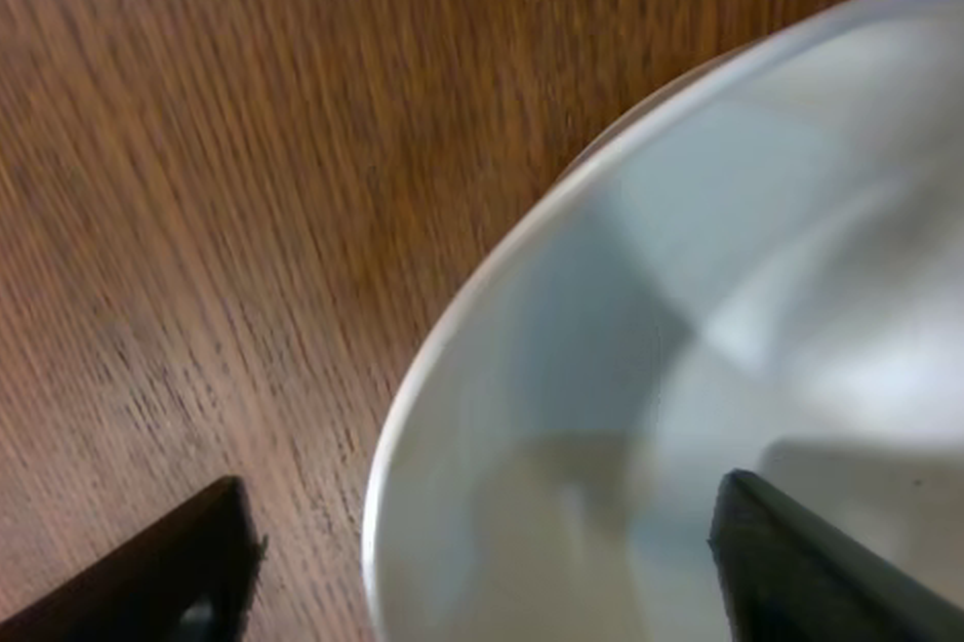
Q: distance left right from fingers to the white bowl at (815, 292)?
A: 47 millimetres to the right.
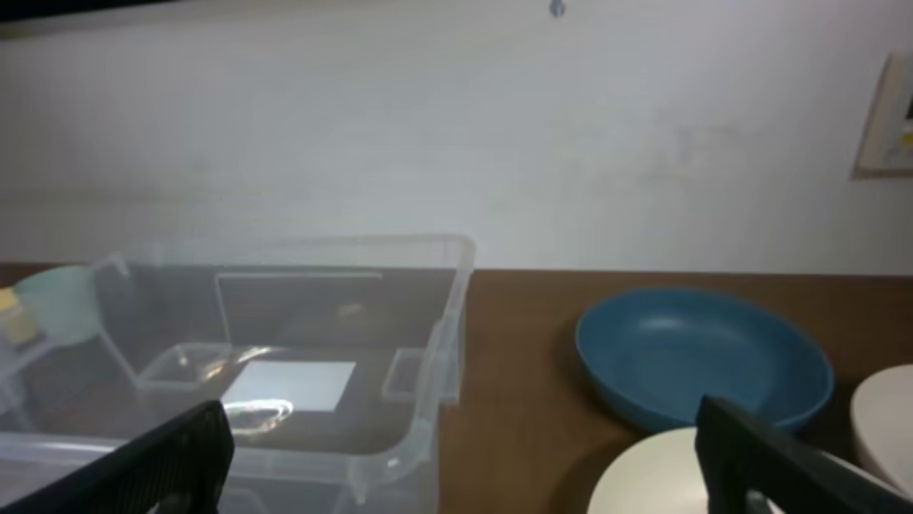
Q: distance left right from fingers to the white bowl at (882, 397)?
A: 338 millimetres to the right.
